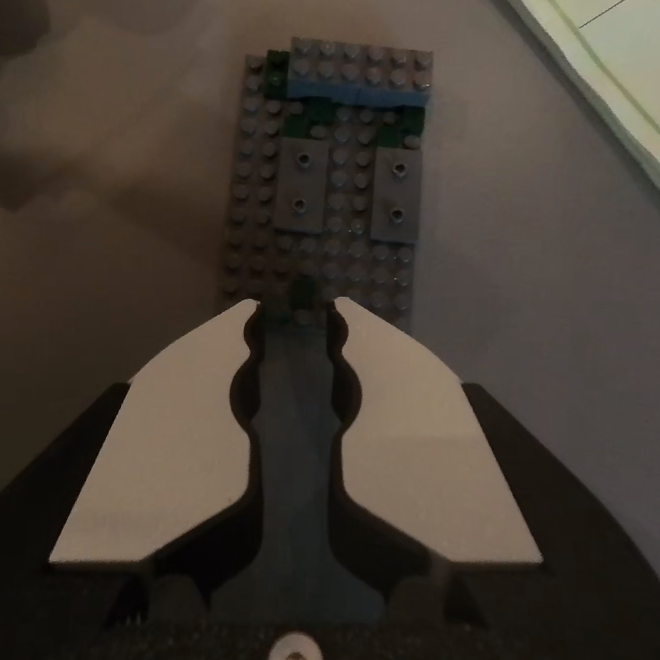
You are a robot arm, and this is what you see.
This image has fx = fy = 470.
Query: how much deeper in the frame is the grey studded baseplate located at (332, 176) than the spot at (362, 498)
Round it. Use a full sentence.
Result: The camera's distance to the grey studded baseplate located at (332, 176) is greater than its distance to the spot at (362, 498) by 9 centimeters.
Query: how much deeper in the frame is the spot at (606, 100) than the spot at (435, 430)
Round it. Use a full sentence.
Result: The camera's distance to the spot at (606, 100) is greater than its distance to the spot at (435, 430) by 9 centimeters.
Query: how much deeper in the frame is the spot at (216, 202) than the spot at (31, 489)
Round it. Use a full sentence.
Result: The camera's distance to the spot at (216, 202) is greater than its distance to the spot at (31, 489) by 9 centimeters.
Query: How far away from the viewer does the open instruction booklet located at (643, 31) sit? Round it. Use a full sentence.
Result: The camera is separated from the open instruction booklet located at (643, 31) by 18 centimeters.
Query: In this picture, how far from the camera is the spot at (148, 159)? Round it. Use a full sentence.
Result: The spot at (148, 159) sits 16 centimeters from the camera.
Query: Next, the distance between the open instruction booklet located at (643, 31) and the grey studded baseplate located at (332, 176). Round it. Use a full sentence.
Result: The estimated distance from the grey studded baseplate located at (332, 176) to the open instruction booklet located at (643, 31) is 13 centimeters.
